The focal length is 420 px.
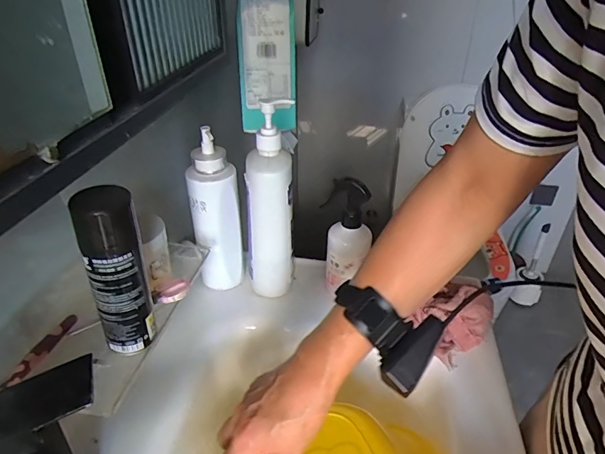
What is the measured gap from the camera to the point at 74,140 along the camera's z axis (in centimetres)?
25.1

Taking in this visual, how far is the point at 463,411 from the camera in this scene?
1.553 ft

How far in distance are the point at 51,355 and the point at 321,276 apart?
1.206ft

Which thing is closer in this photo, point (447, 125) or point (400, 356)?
point (400, 356)

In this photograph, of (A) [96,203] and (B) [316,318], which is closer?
(A) [96,203]

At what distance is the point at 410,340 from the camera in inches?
14.23

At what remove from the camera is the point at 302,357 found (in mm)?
371

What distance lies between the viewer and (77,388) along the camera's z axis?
0.893ft

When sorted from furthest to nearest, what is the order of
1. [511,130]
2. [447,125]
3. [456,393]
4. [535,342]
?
[535,342], [447,125], [456,393], [511,130]

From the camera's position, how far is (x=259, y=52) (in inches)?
25.64

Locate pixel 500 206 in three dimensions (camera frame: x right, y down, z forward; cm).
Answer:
(16.9, -1.7, 36.1)

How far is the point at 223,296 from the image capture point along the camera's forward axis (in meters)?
0.60

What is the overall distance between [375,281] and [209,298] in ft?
0.99

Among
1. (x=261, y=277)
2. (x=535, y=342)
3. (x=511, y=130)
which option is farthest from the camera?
(x=535, y=342)

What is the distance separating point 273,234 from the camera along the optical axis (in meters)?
0.54

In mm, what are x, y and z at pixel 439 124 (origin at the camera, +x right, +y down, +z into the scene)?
(457, -343, 1408)

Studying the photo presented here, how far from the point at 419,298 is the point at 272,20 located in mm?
469

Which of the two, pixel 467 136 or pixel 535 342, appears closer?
pixel 467 136

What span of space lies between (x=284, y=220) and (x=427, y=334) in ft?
0.78

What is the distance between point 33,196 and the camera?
0.22 meters

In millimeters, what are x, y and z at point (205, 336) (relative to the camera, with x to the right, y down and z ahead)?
(-124, 140, 539)

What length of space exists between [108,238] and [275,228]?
247 mm

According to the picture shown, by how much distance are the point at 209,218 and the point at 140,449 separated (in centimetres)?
26.7
